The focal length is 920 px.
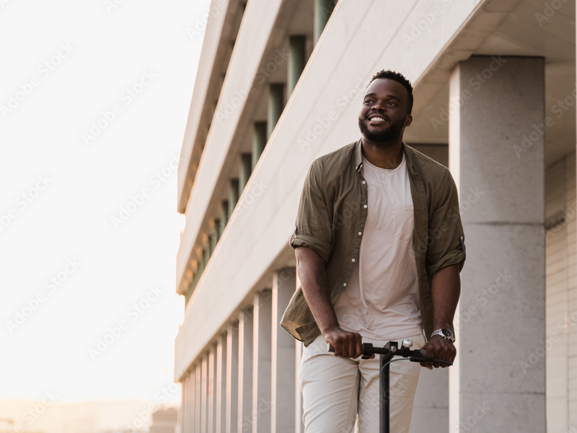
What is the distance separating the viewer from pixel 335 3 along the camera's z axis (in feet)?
47.0

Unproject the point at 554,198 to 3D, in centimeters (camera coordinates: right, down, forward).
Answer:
(397, -27, 1374)

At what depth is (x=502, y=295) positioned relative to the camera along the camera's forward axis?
750 cm

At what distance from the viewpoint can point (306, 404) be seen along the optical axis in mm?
3941

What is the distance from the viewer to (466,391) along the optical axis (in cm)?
737

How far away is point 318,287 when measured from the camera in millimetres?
3746

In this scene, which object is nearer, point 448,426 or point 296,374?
point 448,426

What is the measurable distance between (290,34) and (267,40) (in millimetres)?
479

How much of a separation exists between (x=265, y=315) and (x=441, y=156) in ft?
31.5

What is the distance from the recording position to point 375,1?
10.1 m

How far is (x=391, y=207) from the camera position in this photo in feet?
13.1

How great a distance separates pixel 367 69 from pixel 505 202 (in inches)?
133

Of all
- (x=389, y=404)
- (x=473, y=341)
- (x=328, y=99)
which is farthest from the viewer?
(x=328, y=99)

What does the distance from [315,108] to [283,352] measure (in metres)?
5.11

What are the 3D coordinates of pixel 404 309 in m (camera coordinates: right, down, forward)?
(0.50, 0.40, 3.99)

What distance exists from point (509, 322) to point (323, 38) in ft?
22.0

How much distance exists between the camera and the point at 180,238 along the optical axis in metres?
48.8

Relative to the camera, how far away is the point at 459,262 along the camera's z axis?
401 cm

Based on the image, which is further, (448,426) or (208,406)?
(208,406)

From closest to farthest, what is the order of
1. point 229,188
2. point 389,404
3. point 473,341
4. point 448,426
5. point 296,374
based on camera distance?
point 389,404, point 473,341, point 448,426, point 296,374, point 229,188

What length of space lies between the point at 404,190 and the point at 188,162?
37342 mm

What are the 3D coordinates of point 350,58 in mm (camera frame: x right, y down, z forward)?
(767, -1943, 11358)

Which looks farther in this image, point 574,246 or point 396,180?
point 574,246
